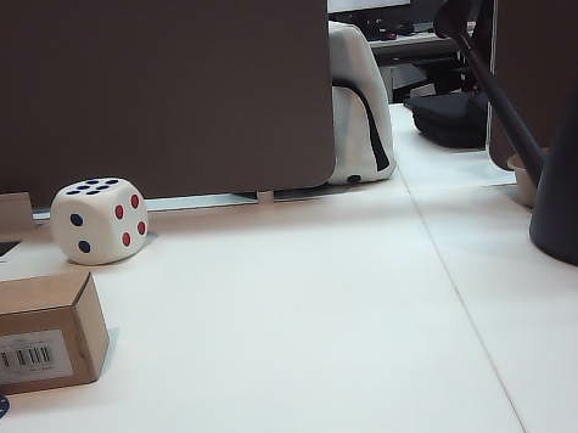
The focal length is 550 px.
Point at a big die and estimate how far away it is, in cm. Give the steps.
Pixel: (101, 220)
Opposite edges: (50, 228), (148, 215)
Span in the image = √((148 - 50)² + (228 - 215)²) = 99 px
Physical span ≈ 11.1 cm
Depth = focal length × physical span / span in the image = 550 × 11.1 / 99 = 61.7 cm
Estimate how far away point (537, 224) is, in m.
0.56
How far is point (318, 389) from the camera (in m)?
0.39
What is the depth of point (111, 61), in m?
0.70
